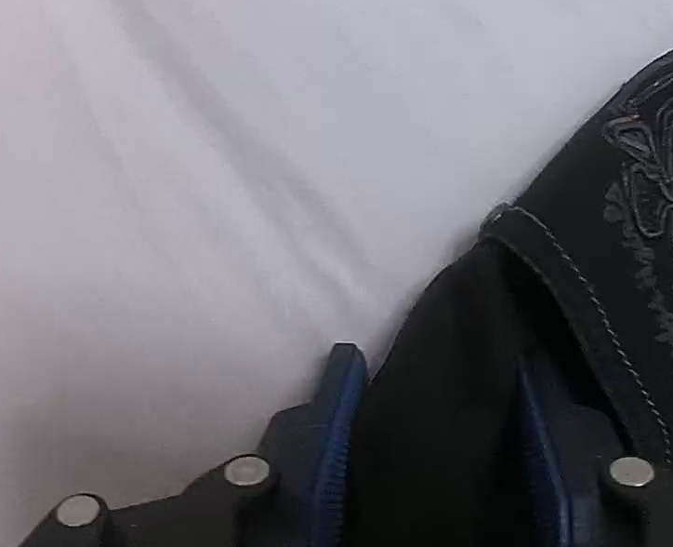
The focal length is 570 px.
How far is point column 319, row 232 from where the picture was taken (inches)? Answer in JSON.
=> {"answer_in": 6.5}
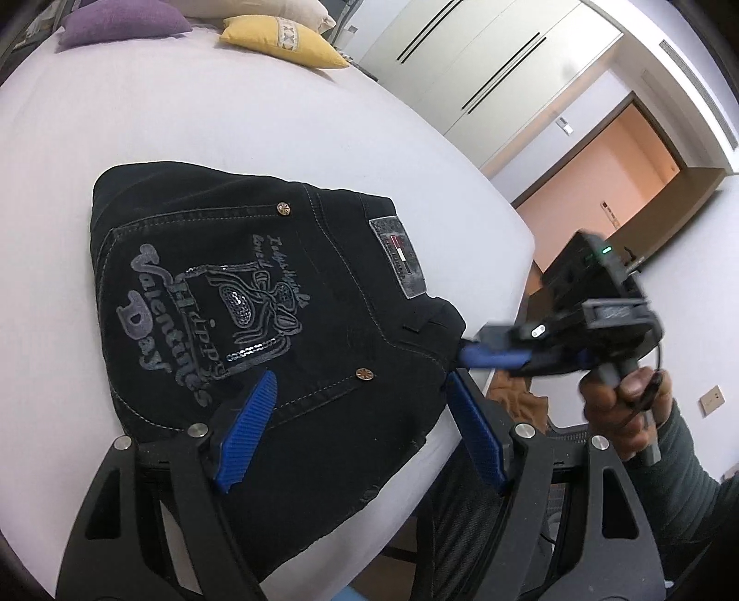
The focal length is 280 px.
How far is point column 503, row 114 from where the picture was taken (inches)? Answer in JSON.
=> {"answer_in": 77.6}
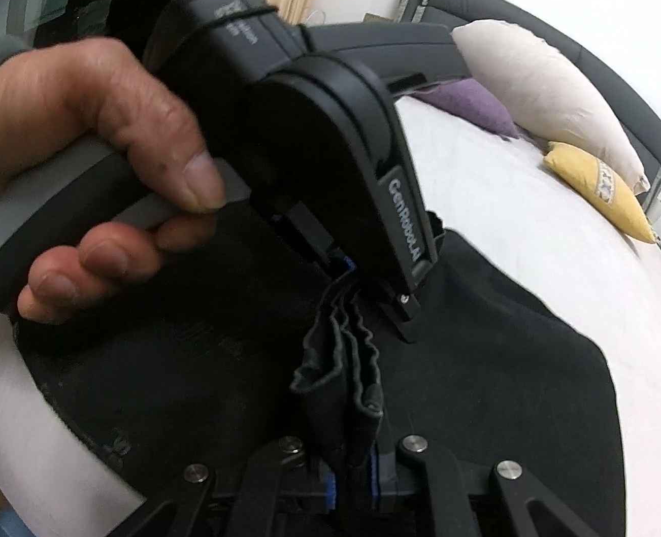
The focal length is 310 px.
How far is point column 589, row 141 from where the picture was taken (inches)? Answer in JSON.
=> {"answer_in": 35.3}
